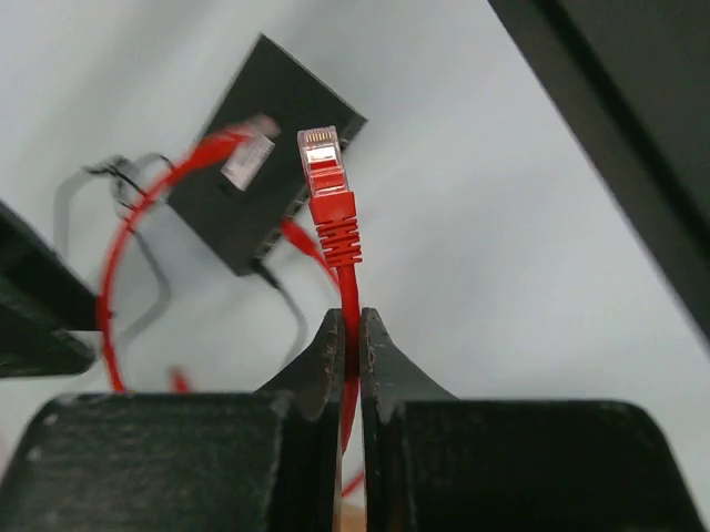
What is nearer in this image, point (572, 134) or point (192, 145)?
point (572, 134)

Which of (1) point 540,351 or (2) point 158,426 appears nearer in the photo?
(2) point 158,426

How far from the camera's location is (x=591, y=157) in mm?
273

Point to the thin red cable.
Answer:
(346, 272)

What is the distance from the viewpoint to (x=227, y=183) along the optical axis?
1.122 ft

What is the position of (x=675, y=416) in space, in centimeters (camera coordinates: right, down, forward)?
(20.0, 9.7, 26.9)

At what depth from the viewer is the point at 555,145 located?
11.02 inches

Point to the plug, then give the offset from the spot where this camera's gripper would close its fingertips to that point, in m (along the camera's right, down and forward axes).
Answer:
(322, 161), offset (-0.008, -0.047, -0.022)

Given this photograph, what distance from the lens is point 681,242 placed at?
0.851 feet

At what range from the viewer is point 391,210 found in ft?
1.056

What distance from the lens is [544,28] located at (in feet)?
0.907

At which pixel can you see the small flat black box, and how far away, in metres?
(283,111), 0.319 metres

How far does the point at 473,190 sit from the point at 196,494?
0.293 metres

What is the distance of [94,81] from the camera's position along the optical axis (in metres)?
0.415

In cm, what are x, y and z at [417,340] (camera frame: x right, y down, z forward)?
(4.5, 5.8, 32.3)

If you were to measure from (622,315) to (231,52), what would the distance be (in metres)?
0.353

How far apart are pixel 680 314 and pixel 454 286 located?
0.454 feet

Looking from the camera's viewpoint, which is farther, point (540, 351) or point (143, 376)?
point (143, 376)

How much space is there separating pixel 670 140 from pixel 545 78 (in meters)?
0.083

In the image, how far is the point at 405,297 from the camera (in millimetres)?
324
